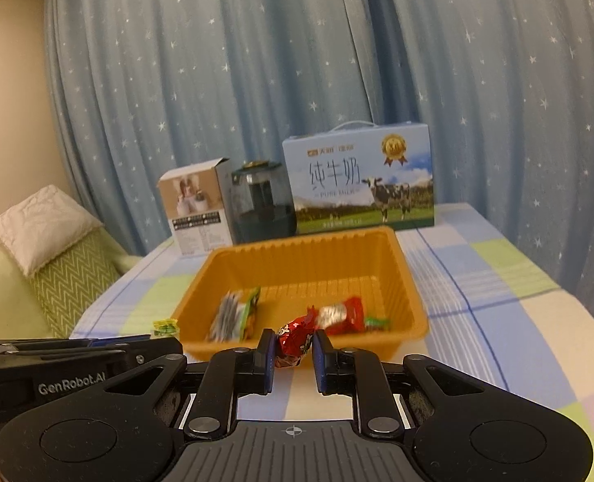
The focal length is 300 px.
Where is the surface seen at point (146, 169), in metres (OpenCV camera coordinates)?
(-0.634, -0.312, 1.167)

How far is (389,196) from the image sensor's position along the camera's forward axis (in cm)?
56.6

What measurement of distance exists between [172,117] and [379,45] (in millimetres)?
726

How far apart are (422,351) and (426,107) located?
0.573m

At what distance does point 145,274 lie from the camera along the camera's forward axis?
0.608 m

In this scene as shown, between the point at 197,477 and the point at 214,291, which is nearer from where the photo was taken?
the point at 197,477

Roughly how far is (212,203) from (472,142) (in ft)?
2.092

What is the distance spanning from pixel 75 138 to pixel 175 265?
1178 millimetres

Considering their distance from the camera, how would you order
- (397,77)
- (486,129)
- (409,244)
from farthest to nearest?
(397,77)
(486,129)
(409,244)

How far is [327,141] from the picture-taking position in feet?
1.774

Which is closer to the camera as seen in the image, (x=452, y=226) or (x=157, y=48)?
(x=452, y=226)

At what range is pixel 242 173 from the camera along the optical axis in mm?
570

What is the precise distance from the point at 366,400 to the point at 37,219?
140.4cm

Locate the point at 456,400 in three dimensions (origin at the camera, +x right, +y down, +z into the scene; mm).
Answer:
(38, 37, 58)

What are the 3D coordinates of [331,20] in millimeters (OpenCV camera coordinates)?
(82, -527, 586)

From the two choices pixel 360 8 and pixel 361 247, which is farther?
pixel 360 8

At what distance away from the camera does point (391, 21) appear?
619mm

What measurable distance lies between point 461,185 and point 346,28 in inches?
19.07

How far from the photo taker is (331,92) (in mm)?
666

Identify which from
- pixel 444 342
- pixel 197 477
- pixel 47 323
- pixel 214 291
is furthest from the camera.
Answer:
pixel 47 323

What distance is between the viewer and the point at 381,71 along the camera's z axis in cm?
66.7

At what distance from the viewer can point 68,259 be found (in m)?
0.994

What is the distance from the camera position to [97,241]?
1.144m
